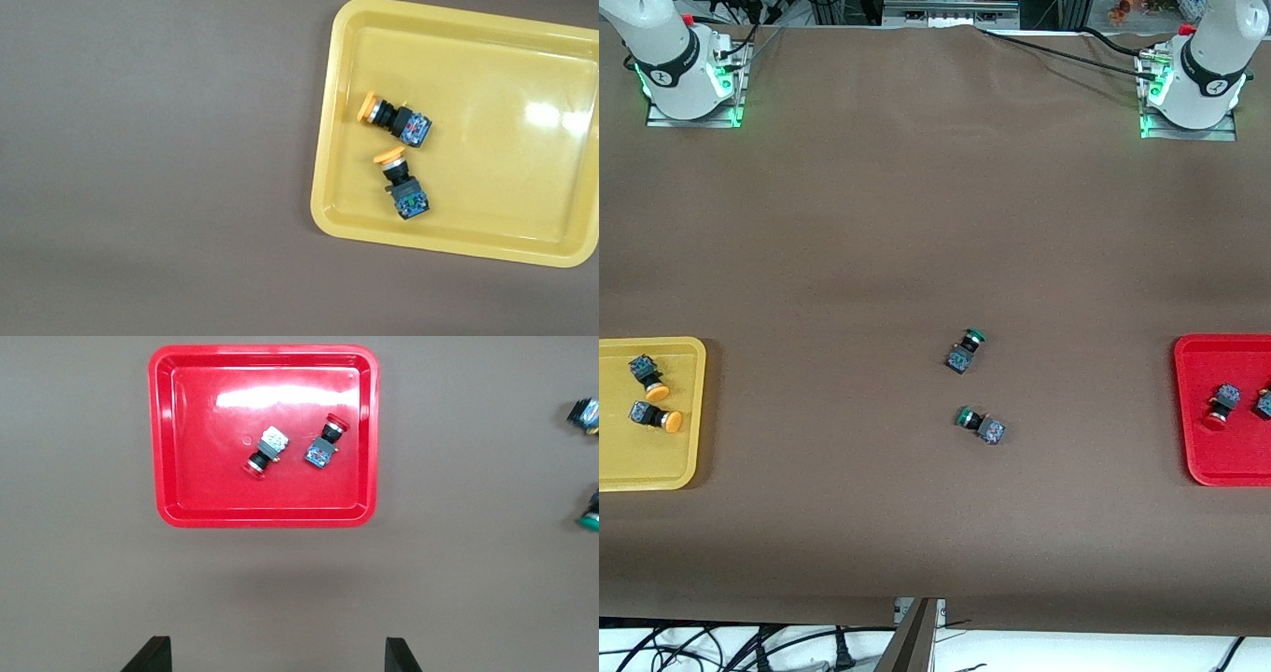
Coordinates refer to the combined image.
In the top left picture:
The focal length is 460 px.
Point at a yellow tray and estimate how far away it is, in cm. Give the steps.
Position in the image: (530, 166)
Opposite edges: (453, 254), (488, 14)
Span in the image = √((488 - 453)² + (254 - 14)²) = 243 px
True span ≈ 27.0 cm
Depth = focal length × true span / span in the image = 460 × 27.0 / 243 = 51.1 cm
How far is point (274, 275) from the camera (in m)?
0.564
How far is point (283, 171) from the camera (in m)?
0.546
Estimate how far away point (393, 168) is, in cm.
51.6
